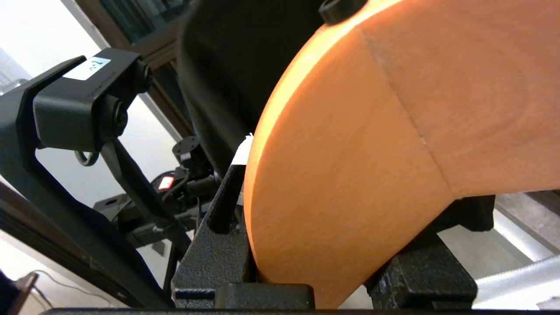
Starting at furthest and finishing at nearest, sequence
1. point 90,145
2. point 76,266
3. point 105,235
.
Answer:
point 76,266
point 105,235
point 90,145

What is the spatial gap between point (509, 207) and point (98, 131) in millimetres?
1225

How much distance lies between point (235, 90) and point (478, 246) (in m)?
1.278

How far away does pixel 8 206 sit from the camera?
0.926m

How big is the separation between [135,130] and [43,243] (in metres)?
0.621

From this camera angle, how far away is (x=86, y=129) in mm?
132

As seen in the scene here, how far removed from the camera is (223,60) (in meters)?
0.261

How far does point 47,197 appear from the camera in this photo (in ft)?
0.496

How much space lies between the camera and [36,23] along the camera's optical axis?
1.116 meters

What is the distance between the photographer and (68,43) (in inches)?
46.26

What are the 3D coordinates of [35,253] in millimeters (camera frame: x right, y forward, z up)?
(-903, 1022, -332)

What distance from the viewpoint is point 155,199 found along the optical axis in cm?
25.3

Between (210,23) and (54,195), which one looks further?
(210,23)

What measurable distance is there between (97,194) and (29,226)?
0.922ft

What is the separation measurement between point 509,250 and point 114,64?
136.2cm

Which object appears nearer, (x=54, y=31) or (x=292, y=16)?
(x=292, y=16)

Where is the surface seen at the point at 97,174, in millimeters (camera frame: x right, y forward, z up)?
(-851, 1292, -55)

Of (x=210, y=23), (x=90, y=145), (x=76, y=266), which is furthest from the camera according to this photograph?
(x=76, y=266)

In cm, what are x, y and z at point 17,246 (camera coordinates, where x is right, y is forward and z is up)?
(-94.4, 99.7, -29.8)

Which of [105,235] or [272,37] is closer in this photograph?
[105,235]

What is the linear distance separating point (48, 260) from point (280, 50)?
1251 millimetres

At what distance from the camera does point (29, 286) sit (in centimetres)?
92.4

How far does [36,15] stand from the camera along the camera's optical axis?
43.49 inches
